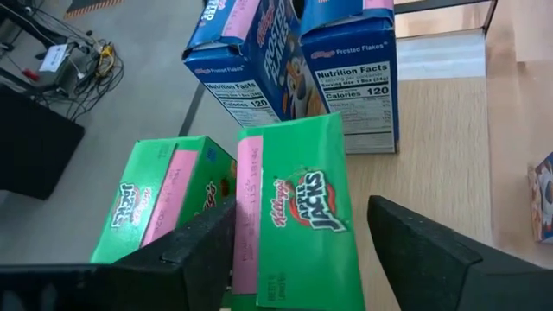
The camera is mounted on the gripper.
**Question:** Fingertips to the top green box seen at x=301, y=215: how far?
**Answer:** 2cm in a straight line.

